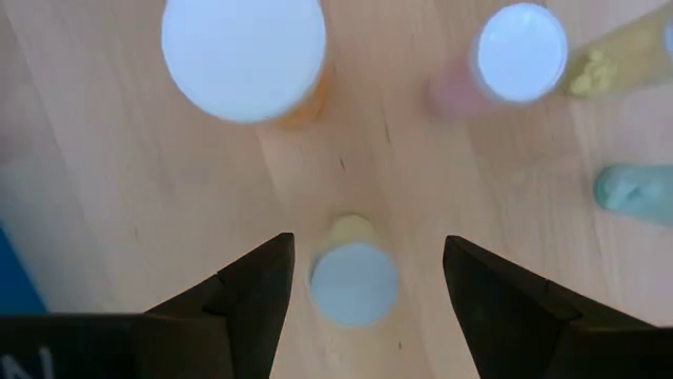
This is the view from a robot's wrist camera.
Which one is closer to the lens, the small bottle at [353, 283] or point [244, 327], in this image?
Point [244, 327]
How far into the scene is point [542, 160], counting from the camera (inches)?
Around 6.0 in
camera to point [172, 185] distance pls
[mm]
Around 162 mm
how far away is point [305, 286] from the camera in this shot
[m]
Around 0.163 m
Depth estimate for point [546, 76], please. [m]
Around 0.089 m
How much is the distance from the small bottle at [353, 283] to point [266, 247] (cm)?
Around 2.6 cm
